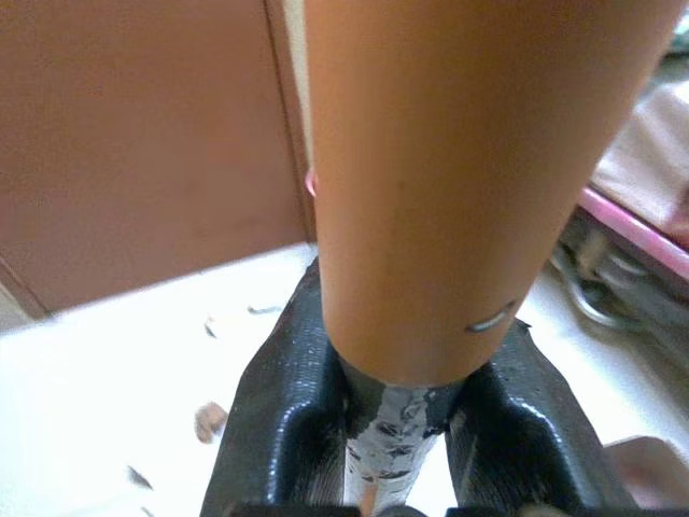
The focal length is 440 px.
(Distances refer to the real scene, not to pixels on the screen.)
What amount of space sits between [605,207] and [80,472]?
3.826 feet

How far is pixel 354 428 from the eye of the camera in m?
0.07

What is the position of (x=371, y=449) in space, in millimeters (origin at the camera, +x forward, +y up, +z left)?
(76, -34, -4)

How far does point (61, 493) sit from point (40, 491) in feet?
0.15

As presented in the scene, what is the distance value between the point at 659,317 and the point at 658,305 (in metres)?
0.02

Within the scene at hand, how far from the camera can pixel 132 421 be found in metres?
0.95

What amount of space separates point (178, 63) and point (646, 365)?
1.20 m

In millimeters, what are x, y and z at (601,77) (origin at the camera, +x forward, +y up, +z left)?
(44, 18, -25)

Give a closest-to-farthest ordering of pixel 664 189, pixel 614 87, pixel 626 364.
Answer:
pixel 614 87
pixel 664 189
pixel 626 364

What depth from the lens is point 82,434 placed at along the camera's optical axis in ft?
3.06

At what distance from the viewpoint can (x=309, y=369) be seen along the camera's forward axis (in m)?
0.06

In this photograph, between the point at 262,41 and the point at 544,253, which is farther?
the point at 262,41

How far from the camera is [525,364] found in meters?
0.07

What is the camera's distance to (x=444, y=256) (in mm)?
59

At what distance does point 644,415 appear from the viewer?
84.6cm

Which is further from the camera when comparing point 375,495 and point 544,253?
point 375,495

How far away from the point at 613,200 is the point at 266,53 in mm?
798

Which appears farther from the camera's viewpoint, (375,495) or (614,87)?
(375,495)

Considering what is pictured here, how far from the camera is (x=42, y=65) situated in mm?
879

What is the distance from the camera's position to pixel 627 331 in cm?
98.3

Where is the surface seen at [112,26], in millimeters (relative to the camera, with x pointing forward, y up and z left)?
(879, 470, 485)

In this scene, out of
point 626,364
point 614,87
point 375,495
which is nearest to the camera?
point 614,87
